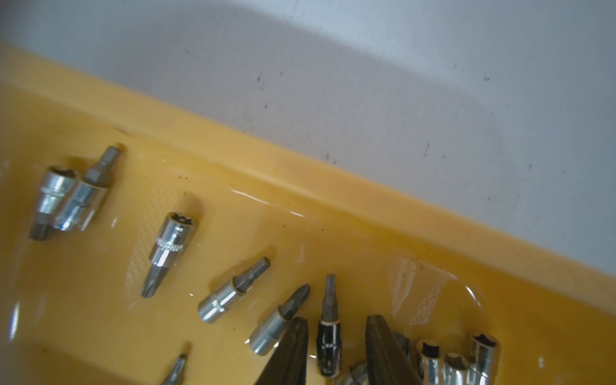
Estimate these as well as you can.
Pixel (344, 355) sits 104 mm from the camera.
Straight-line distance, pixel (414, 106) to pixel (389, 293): 83 mm.
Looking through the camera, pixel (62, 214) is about 92 mm away.
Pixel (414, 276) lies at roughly 102 mm from the camera.
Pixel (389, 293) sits 102 mm from the camera.
